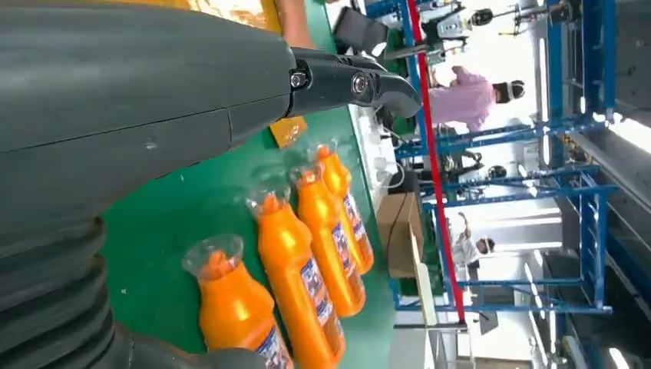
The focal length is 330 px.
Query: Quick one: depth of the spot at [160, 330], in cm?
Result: 28.9 centimetres
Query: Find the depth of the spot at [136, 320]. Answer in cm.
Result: 26.9 centimetres
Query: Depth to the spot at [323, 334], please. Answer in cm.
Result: 44.9 centimetres
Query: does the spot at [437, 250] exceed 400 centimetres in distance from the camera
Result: no
